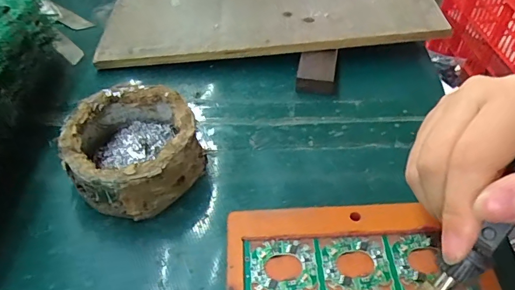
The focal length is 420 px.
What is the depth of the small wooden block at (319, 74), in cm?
34.7
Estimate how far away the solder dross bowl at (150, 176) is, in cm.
27.7
